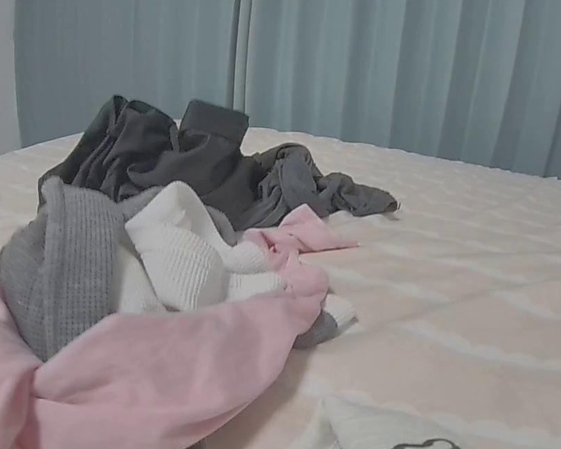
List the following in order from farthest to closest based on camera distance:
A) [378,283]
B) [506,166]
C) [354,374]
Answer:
[506,166] → [378,283] → [354,374]

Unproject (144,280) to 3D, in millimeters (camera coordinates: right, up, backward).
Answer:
(-81, -32, -211)

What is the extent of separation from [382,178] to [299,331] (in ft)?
1.743

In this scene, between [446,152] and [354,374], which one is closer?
[354,374]

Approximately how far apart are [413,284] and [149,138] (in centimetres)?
31.6

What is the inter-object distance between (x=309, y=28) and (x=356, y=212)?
1035mm

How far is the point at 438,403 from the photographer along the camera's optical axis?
0.192m

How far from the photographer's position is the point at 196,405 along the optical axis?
15.7 cm

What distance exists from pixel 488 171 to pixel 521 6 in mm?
661

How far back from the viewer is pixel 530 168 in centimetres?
112.3

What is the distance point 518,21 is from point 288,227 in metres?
1.166

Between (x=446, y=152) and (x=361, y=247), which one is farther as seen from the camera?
(x=446, y=152)

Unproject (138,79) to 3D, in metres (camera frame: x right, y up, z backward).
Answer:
(-0.685, 0.662, -1.637)

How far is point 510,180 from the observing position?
763mm

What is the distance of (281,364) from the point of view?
19.9 centimetres

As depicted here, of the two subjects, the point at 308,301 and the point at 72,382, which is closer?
the point at 72,382

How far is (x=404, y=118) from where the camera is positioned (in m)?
1.231

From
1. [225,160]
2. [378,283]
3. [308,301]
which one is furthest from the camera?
[225,160]

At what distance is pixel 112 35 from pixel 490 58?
5.500ft

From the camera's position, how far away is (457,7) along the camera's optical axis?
1.016 metres

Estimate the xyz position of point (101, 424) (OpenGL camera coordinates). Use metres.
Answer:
(-0.080, -0.081, -0.138)

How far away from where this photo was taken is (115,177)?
1.271 feet

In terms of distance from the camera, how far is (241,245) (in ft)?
0.947
